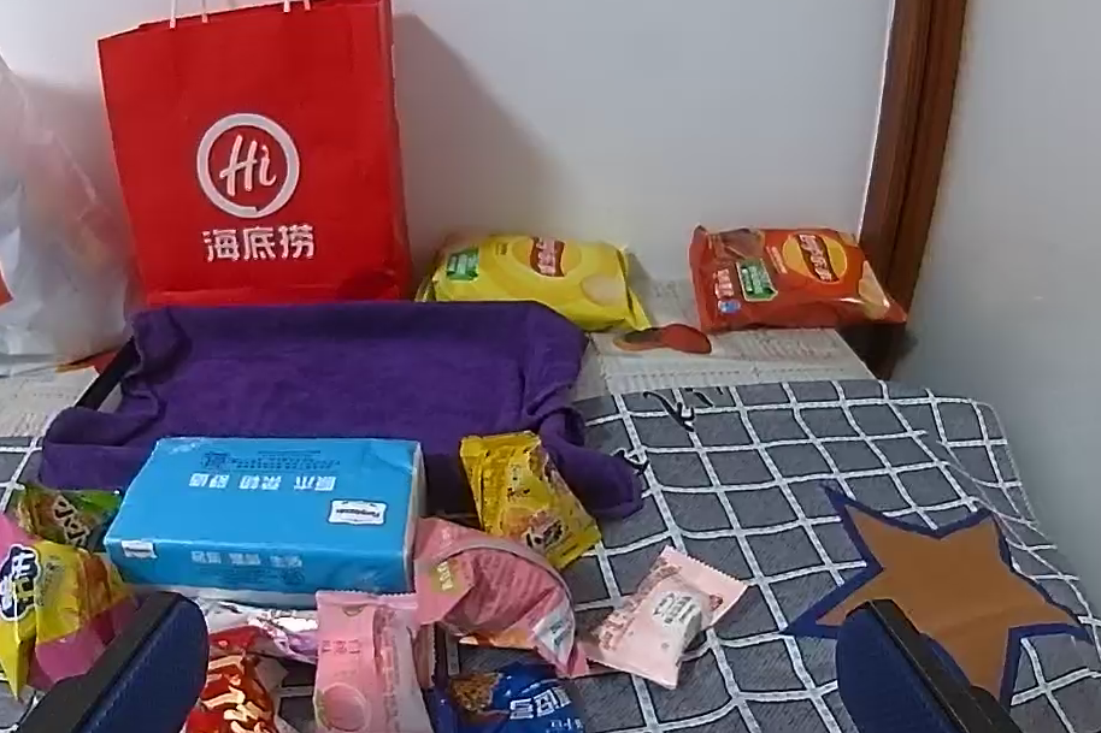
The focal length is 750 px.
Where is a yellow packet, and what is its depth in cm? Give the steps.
Pixel: (528, 496)
Edges: (477, 437), (566, 567)
Apparent size = sqrt((566 - 477)**2 + (567 - 437)**2) = 158 px
True size ~ 8.3 cm
Depth = focal length * true size / apparent size = 750 * 8.3 / 158 = 39.4 cm
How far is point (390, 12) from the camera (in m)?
0.558
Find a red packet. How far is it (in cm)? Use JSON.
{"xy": [237, 708], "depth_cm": 27.2}
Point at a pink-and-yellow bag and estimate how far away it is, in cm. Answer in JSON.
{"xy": [45, 593], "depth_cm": 27.5}
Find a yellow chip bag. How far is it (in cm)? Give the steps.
Pixel: (537, 275)
Edges: (429, 271), (637, 291)
Apparent size = sqrt((637 - 429)**2 + (291 - 271)**2) = 209 px
True size ~ 17.4 cm
Depth = focal length * true size / apparent size = 750 * 17.4 / 209 = 62.4 cm
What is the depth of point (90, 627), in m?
0.290
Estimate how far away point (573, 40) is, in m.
0.585
